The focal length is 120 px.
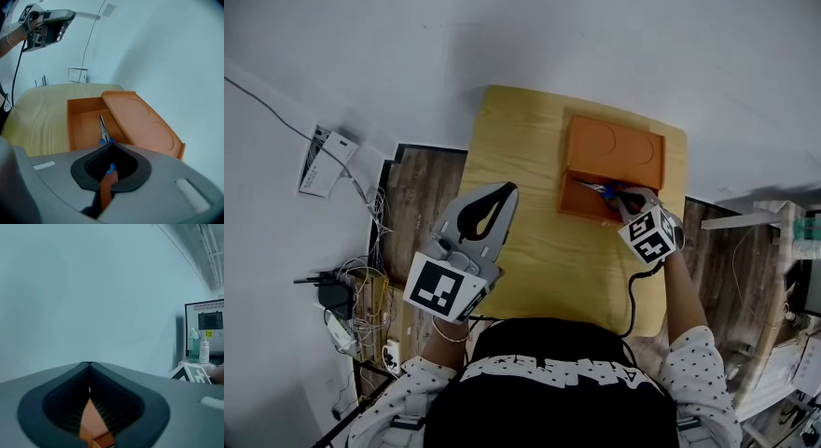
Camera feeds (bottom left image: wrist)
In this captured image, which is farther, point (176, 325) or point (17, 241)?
point (176, 325)

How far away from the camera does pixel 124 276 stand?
2.110ft

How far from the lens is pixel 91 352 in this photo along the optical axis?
52.4 cm

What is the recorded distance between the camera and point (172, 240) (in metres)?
1.368

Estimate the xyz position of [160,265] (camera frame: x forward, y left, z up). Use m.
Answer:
(0.981, -0.454, 0.589)

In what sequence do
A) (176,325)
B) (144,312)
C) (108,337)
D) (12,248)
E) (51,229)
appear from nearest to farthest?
(12,248) → (51,229) → (108,337) → (144,312) → (176,325)

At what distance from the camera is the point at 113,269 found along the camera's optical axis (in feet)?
1.906

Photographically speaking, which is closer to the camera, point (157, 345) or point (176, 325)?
point (157, 345)

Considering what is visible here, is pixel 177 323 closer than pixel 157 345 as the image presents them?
No

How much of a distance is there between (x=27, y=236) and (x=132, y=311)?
615 mm

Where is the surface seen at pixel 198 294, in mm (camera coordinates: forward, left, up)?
(2241, -1757, 707)

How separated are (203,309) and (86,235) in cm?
107.0

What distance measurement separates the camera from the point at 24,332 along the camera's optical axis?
0.335 metres

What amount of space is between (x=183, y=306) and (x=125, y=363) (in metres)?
1.161

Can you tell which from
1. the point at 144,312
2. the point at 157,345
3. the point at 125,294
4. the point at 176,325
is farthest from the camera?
the point at 176,325

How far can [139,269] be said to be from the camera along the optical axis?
74.8cm

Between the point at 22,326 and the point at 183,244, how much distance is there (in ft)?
9.091

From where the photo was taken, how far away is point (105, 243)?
53.4 cm

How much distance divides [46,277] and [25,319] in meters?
0.164

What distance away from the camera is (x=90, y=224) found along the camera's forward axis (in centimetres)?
45.9

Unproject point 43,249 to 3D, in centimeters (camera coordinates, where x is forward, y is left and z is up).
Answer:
(33.3, 24.3, 30.4)

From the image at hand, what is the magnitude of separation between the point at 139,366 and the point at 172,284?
91.5 cm

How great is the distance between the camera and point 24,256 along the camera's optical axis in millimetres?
292
